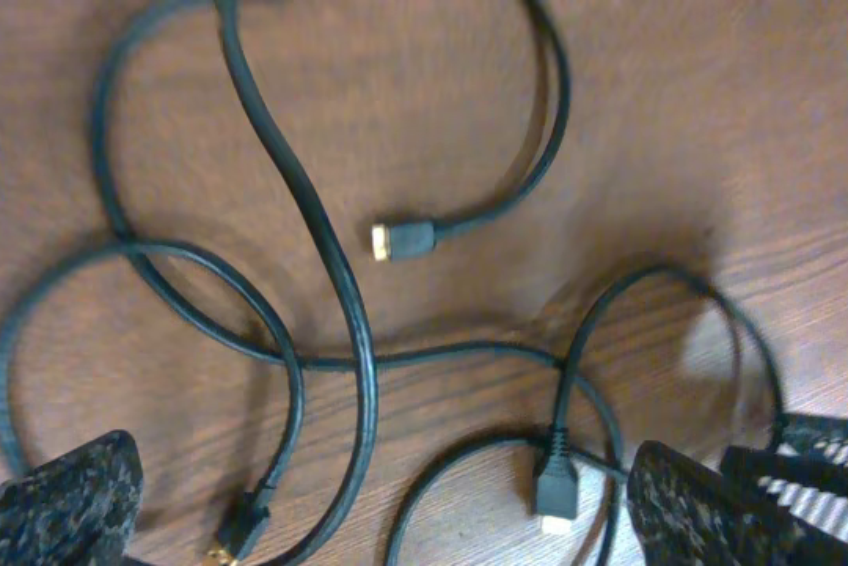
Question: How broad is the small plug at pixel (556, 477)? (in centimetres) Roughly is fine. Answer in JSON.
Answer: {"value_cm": 2}

